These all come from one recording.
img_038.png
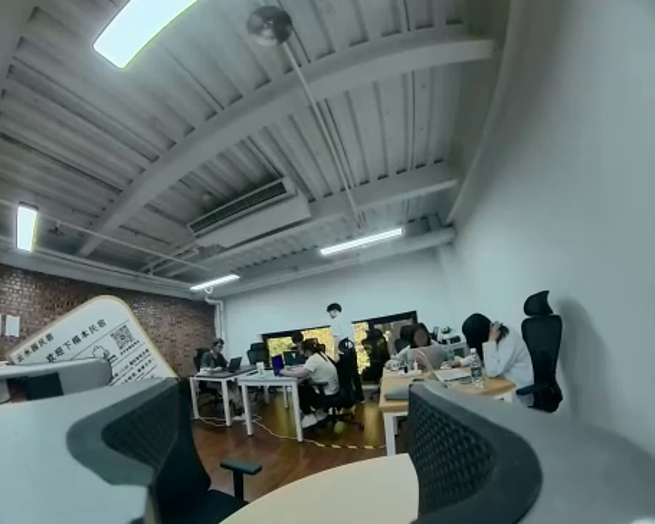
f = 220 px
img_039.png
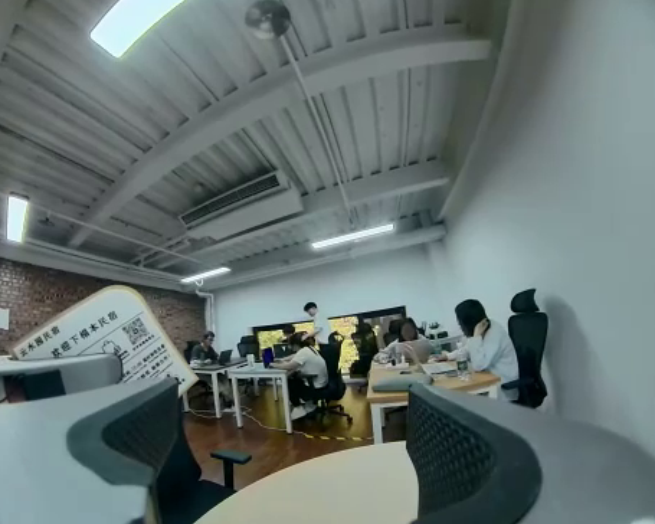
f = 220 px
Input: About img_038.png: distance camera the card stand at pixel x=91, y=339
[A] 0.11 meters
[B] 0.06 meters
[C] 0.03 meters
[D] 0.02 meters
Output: [A] 0.11 meters
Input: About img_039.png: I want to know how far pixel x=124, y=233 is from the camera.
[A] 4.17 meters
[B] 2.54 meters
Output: [B] 2.54 meters
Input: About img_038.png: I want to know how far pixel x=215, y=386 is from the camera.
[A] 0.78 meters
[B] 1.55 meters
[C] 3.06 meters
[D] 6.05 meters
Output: [C] 3.06 meters
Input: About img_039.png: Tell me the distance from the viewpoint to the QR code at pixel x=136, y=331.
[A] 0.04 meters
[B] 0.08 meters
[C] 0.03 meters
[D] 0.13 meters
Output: [D] 0.13 meters
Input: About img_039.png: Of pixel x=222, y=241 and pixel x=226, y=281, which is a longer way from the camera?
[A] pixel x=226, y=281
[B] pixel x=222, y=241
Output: [A] pixel x=226, y=281
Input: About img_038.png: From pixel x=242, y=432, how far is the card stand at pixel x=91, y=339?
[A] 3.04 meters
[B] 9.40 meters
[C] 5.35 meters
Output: [A] 3.04 meters
